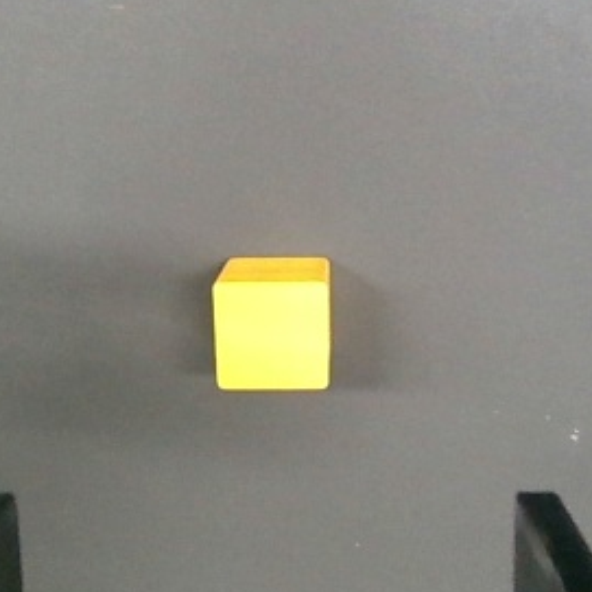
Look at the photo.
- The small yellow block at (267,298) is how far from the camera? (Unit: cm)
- 36.8 cm.
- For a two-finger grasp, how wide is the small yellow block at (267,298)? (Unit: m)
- 0.050 m.
